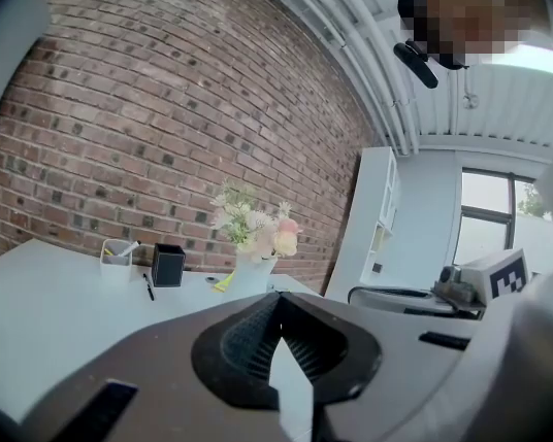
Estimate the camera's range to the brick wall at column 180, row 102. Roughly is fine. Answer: 43 cm.
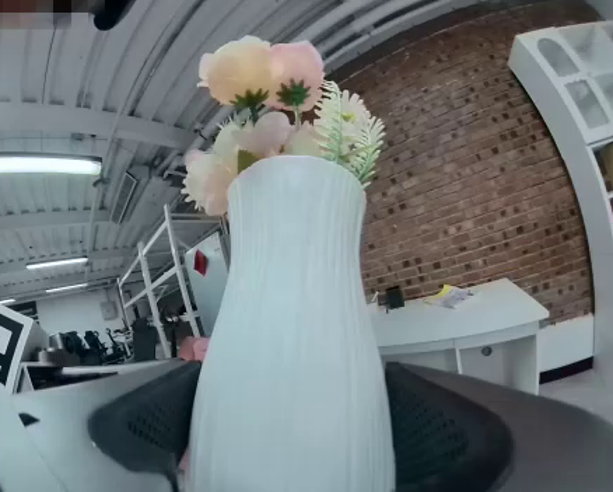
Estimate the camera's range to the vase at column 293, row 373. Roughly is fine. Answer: 6 cm.
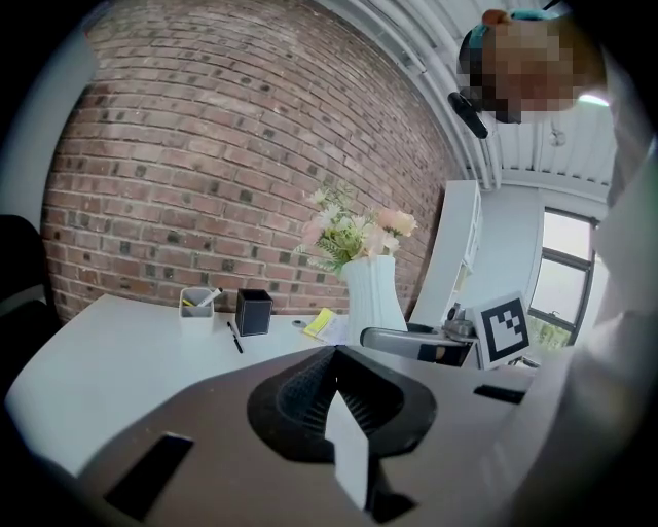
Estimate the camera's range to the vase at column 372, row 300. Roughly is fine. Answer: 17 cm.
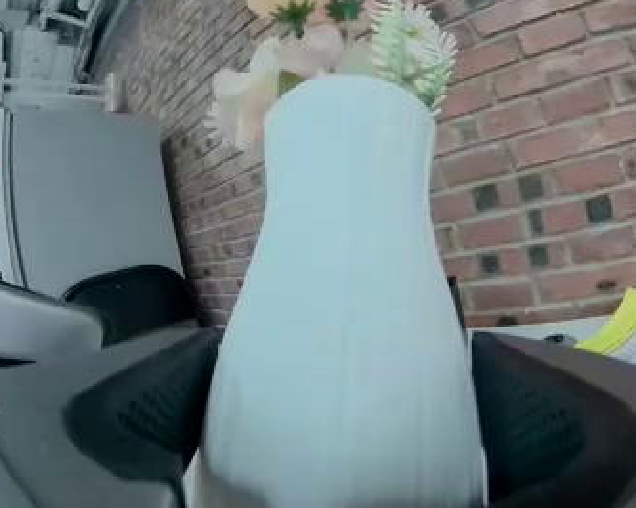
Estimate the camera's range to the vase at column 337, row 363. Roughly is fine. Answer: 6 cm.
